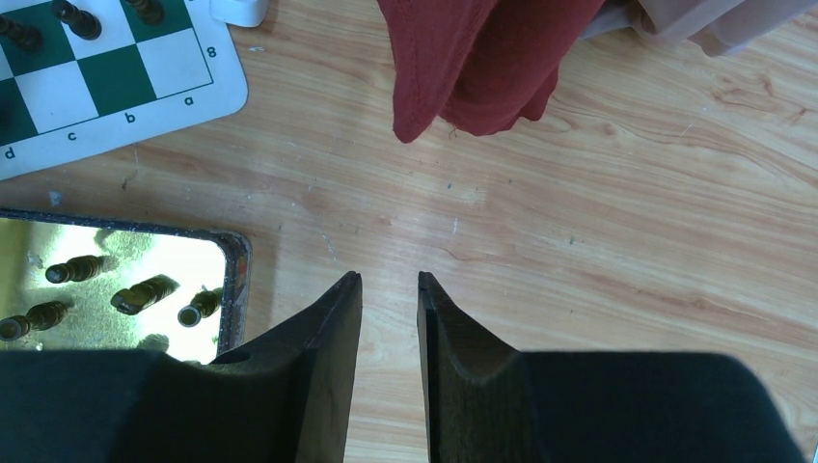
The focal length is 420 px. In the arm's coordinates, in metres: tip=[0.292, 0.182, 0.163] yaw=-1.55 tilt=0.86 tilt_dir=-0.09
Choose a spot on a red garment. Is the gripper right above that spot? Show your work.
Red garment: pixel (464, 36)
Spot straight below the gripper: (370, 254)
Offset right in the image ≈ 0.017 m
Offset up in the image ≈ 0.073 m
Image right, in the arm's axes = (cos(yaw), sin(yaw)) = (cos(-1.55), sin(-1.55)) = (0.021, -1.000)
Image up, in the arm's axes = (-sin(yaw), cos(yaw)) = (1.000, 0.021)
Move = offset right × image right + offset up × image up = 0.017 × (0.021, -1.000) + 0.073 × (1.000, 0.021) = (0.073, -0.015) m
New position = tip + move = (0.292, 0.182) + (0.073, -0.015) = (0.365, 0.167) m
Length of the move = √(0.073² + (-0.015)²) = 0.075 m
Lined up (within 0.02 m)? 0.075 ≥ 0.02, so no
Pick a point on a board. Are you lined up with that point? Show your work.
Board: pixel (97, 94)
Spot straight below the gripper: (370, 254)
Offset right in the image ≈ -0.174 m
Offset up in the image ≈ 0.104 m
Image right, in the arm's axes = (cos(yaw), sin(yaw)) = (cos(-1.55), sin(-1.55)) = (0.021, -1.000)
Image up, in the arm's axes = (-sin(yaw), cos(yaw)) = (1.000, 0.021)
Move = offset right × image right + offset up × image up = -0.174 × (0.021, -1.000) + 0.104 × (1.000, 0.021) = (0.100, 0.176) m
New position = tip + move = (0.292, 0.182) + (0.100, 0.176) = (0.392, 0.358) m
Length of the move = √(0.100² + 0.176²) = 0.202 m
Lined up (within 0.02 m)? 0.202 ≥ 0.02, so no
